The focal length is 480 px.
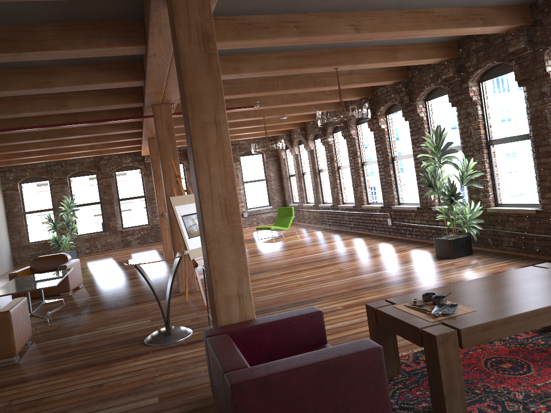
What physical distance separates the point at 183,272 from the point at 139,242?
927cm

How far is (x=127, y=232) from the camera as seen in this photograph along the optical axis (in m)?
16.3

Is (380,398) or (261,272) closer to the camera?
(380,398)

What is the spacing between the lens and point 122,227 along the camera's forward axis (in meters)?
16.4

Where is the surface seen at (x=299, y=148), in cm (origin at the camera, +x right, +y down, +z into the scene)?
(82, -122, 1596)

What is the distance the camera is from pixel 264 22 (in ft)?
17.0

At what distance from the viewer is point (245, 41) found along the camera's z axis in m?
5.15

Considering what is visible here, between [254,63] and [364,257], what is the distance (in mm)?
4030

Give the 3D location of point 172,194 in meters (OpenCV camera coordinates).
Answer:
(-1.67, 0.16, 7.73)

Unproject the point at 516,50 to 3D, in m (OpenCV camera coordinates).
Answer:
(3.20, -1.77, 6.31)

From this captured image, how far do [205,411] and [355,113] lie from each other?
15.0 ft

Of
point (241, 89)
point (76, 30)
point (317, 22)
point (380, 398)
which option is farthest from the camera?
point (241, 89)

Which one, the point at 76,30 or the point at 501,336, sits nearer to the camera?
the point at 501,336

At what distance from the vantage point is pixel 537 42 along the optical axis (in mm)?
6153

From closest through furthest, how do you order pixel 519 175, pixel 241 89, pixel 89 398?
pixel 89 398
pixel 519 175
pixel 241 89

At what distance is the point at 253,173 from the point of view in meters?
17.8

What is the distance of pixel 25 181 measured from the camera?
15.6 m

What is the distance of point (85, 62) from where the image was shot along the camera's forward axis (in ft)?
19.7

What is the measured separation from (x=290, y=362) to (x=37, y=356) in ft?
13.3

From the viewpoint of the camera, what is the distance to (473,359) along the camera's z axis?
3.63m

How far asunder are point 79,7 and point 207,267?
8.79 ft

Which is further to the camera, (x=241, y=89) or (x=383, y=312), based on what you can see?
(x=241, y=89)

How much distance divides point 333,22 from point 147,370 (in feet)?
13.6
